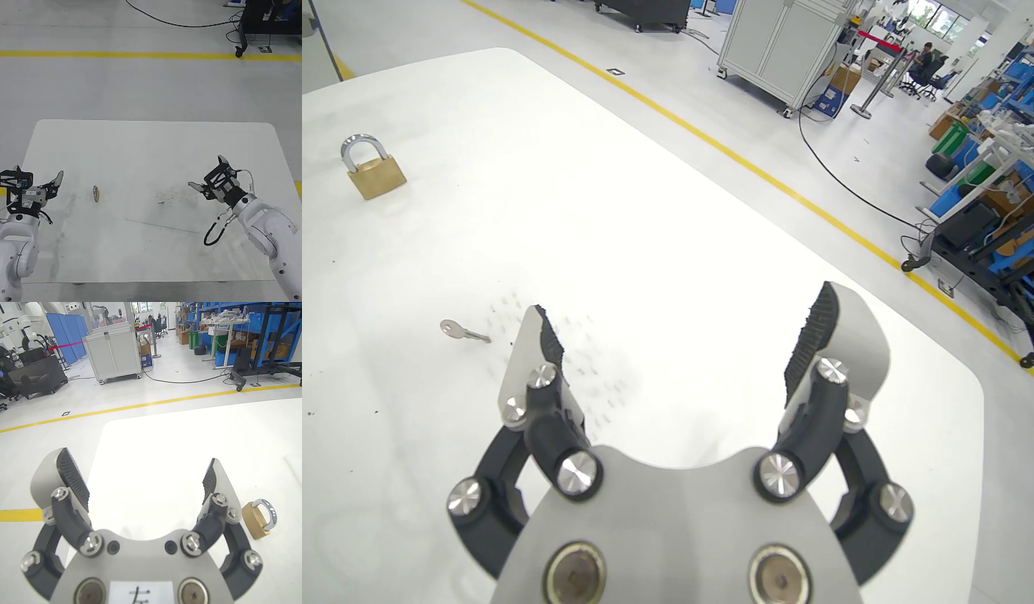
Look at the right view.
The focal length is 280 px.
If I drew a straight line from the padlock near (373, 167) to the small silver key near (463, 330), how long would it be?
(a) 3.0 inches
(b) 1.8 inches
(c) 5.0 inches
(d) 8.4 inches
d

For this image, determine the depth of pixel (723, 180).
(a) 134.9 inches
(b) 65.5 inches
b

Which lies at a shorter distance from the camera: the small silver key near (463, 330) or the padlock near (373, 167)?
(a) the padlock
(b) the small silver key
b

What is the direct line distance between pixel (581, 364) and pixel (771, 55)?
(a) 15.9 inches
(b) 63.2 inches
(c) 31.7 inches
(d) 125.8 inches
d

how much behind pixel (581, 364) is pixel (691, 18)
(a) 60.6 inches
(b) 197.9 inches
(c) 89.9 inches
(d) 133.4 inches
d

